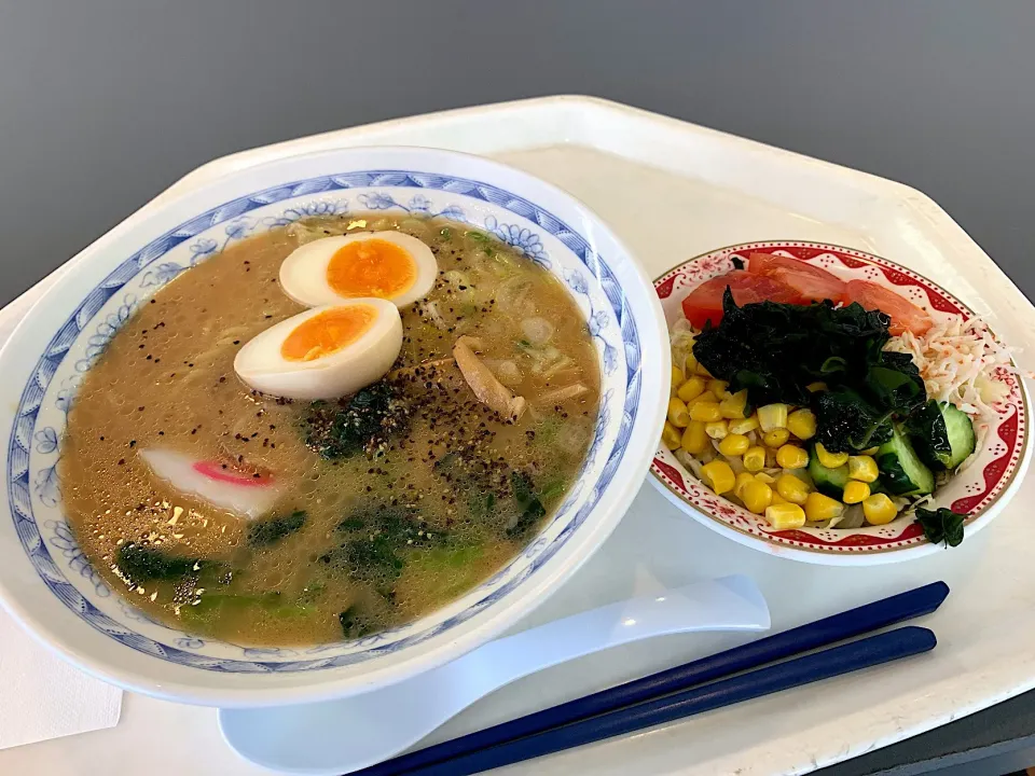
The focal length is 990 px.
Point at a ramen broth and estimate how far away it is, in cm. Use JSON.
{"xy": [317, 459], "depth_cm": 31.9}
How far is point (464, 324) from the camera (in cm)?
35.6
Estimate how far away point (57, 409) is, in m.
0.322
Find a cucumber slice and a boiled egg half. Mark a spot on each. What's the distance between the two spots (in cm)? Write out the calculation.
Cucumber slice: pixel (902, 468), depth ≈ 32.9 cm
Boiled egg half: pixel (322, 350), depth ≈ 33.7 cm
Gap across the image ≈ 19.9 cm
Depth gap = 33.7 − 32.9 = 0.8 cm
Straight-line distance = √(gap across the image² + depth gap²) = √(19.9² + 0.8²) = 19.9 cm
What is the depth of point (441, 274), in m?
0.368
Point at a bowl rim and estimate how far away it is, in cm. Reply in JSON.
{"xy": [863, 553], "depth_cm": 30.7}
